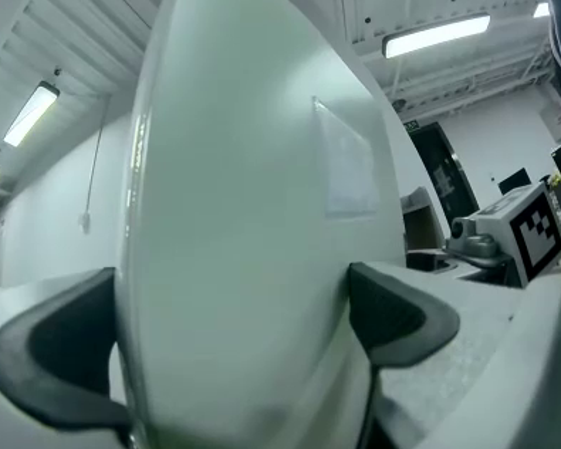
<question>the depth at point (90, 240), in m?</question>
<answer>1.268 m or so.</answer>
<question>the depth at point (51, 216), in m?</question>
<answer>1.496 m or so.</answer>
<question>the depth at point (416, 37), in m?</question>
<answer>1.281 m or so.</answer>
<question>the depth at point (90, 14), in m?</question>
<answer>0.684 m or so.</answer>
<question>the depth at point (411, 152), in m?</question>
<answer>0.794 m or so.</answer>
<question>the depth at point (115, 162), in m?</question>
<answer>1.278 m or so.</answer>
